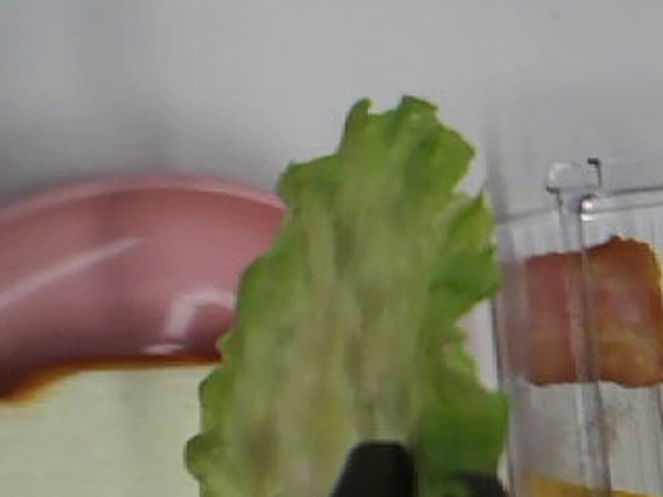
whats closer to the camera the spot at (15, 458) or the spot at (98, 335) The spot at (15, 458)
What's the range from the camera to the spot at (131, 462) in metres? Roughly 0.254 m
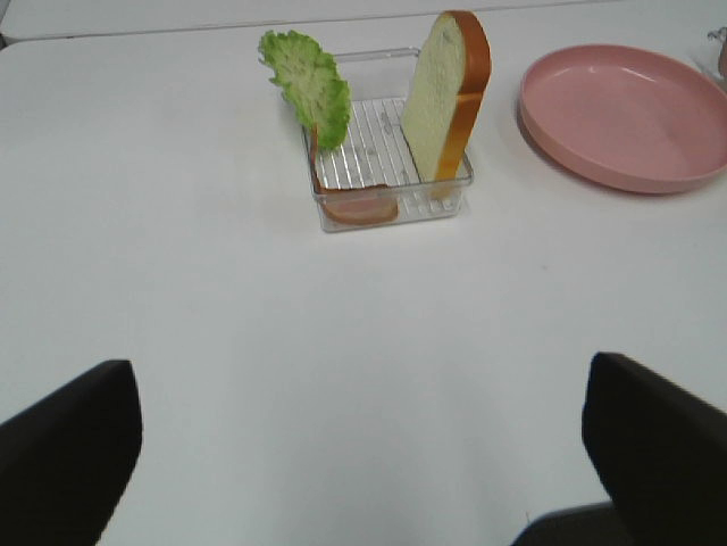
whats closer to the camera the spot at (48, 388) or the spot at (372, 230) The spot at (48, 388)
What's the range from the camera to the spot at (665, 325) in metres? Roughly 0.431 m
